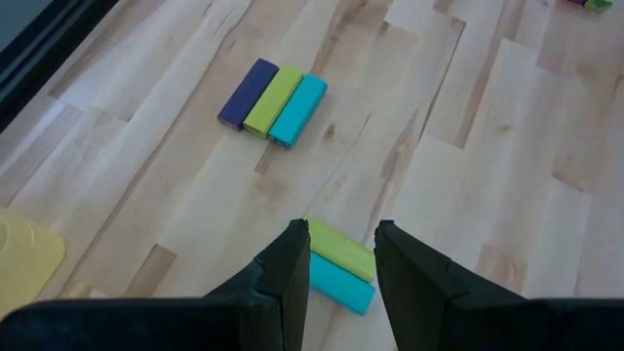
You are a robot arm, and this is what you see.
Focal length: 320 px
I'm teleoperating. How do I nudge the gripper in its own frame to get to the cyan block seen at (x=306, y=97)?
1.9 cm left, 2.4 cm up and 21.7 cm forward.
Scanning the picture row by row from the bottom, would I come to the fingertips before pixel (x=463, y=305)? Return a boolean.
False.
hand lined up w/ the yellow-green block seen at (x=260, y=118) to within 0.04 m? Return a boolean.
false
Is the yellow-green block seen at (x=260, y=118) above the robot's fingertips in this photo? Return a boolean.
True.
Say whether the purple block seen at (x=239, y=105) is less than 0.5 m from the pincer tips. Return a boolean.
true
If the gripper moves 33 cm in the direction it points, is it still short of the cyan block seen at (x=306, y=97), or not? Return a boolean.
false
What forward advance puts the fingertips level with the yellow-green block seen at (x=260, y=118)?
Approximately 20.1 cm.
